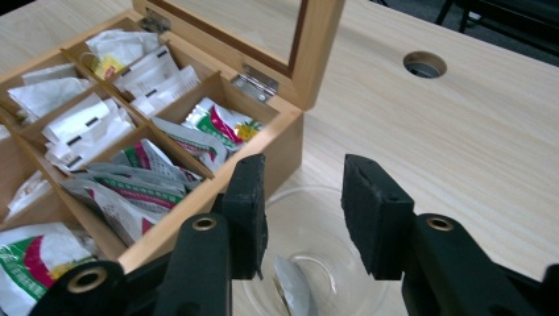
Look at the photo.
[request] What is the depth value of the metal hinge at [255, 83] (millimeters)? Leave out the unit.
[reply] 225
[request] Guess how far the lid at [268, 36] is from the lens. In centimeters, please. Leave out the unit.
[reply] 38.2
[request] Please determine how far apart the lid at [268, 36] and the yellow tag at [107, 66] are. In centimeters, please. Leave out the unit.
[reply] 20.3
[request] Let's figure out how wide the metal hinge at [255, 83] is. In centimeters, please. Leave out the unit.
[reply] 1.8
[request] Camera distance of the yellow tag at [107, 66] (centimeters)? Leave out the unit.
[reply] 26.1
